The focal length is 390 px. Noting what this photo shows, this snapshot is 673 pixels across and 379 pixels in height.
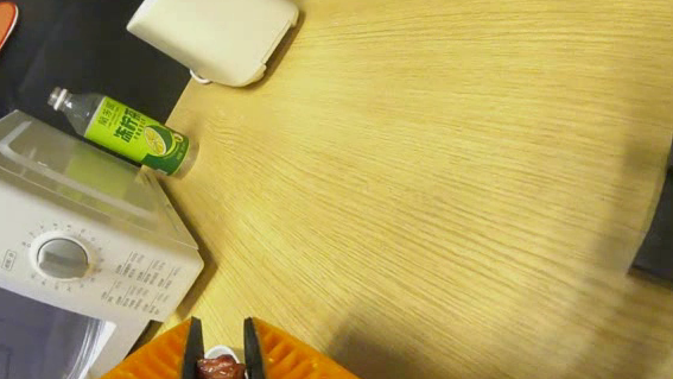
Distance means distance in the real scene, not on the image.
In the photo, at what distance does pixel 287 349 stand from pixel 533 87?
0.184 metres

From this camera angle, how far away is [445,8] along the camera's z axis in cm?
24.7

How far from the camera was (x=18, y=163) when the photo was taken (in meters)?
0.227

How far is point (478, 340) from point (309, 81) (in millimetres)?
286

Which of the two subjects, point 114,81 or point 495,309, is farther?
point 114,81

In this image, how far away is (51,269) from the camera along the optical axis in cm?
22.1

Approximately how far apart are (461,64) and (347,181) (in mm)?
117

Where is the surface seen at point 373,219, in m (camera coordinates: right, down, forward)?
(0.023, 0.021, 0.233)

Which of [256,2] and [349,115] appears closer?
[349,115]

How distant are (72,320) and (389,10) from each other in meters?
0.498

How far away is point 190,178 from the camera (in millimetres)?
451

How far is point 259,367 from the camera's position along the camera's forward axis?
103 mm

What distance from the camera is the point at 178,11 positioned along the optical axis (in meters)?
0.314

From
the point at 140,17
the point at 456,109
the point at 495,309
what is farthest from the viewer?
the point at 140,17

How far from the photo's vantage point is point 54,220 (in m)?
0.215

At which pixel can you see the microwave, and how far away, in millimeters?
(55, 258), 220 millimeters

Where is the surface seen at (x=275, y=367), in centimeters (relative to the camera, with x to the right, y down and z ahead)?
(-1.4, 6.3, 10.6)

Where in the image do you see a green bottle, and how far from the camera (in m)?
(126, 133), 0.406 m

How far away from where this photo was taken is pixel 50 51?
1.621ft

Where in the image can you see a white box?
(215, 14)
